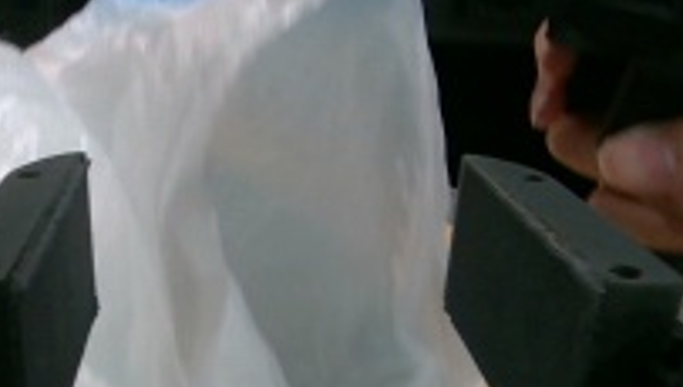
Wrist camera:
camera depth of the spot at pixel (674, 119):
20.7 cm
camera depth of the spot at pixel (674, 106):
20.6 cm
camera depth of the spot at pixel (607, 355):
8.4 cm
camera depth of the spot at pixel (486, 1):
20.5 cm
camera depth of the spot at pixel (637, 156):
20.6 cm
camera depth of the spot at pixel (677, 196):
21.5 cm
